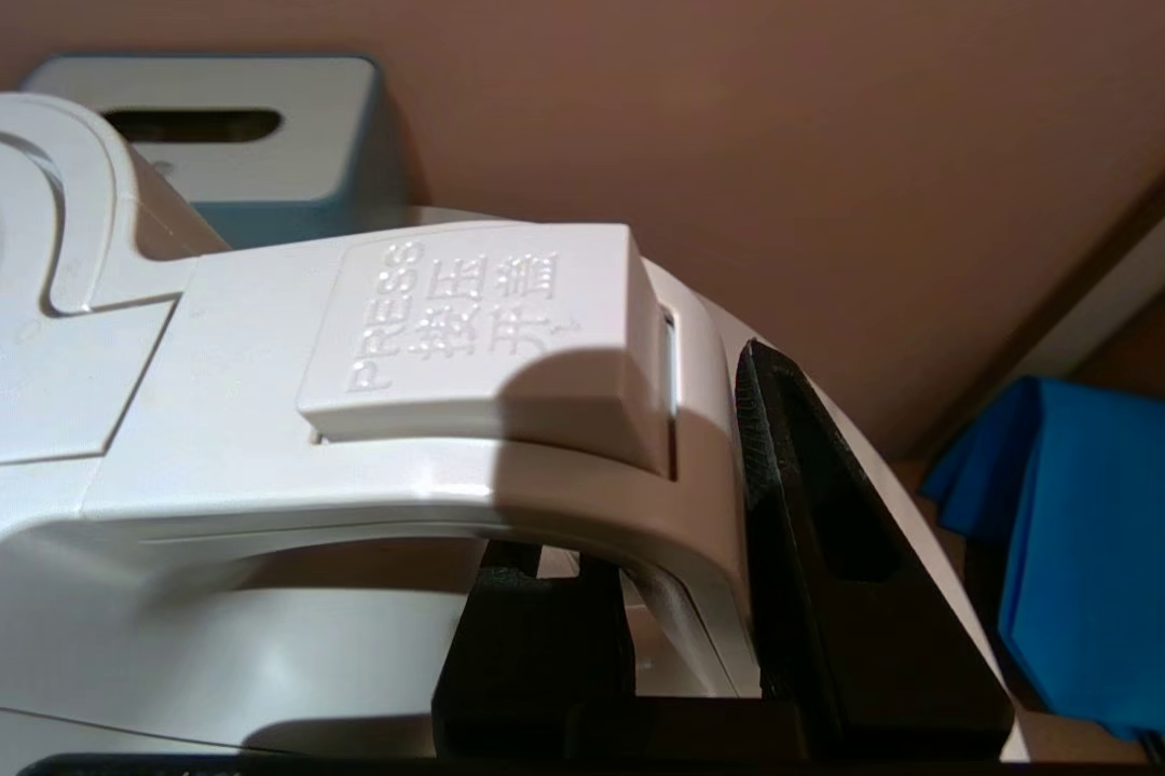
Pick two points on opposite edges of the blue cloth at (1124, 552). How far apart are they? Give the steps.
Real size: about 24.0 cm
Opposite edges: (1102, 723), (1145, 398)
Apparent size = sqrt((1145 - 1102)^2 + (723 - 398)^2) = 328 px
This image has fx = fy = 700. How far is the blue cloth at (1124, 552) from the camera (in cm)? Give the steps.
Depth = focal length * real size / apparent size = 700 * 24.0 / 328 = 51.2 cm
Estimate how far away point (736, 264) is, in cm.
50.2
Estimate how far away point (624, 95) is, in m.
0.377
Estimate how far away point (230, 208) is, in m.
0.292
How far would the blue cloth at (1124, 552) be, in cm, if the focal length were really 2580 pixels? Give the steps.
Depth = focal length * real size / apparent size = 2580 * 24.0 / 328 = 188.8 cm
